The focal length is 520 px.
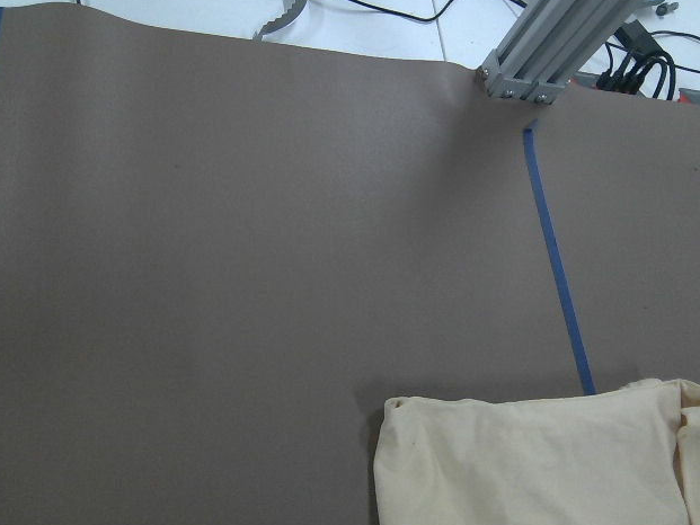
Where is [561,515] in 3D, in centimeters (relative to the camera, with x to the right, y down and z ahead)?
(12.1, 14.4, 29.7)

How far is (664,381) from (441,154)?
0.774 ft

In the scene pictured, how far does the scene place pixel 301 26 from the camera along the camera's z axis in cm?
55.3

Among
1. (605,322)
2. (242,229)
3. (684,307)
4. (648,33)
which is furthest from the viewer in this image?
(648,33)

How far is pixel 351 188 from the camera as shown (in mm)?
370

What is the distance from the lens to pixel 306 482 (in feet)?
0.944

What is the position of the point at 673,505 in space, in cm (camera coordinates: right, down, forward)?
(20.6, 15.5, 33.2)

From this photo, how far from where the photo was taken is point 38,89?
13.01 inches

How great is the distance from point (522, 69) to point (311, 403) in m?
0.309

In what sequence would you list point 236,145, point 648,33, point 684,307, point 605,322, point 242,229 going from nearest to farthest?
point 242,229
point 236,145
point 605,322
point 684,307
point 648,33

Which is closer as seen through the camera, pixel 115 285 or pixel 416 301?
pixel 115 285

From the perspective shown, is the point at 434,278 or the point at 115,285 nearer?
the point at 115,285

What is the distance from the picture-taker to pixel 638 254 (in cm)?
42.6

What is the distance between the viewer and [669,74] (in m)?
0.604

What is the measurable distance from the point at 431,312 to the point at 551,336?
93 millimetres

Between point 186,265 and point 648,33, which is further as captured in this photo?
point 648,33

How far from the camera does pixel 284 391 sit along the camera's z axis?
0.303 meters

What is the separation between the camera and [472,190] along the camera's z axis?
15.77 inches

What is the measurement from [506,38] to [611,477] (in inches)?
12.84

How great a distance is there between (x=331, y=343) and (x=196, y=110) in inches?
7.19

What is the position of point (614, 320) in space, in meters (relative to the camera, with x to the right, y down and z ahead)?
(0.199, 0.044, 0.393)

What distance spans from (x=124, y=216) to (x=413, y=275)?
0.187 meters

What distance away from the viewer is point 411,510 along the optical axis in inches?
11.33
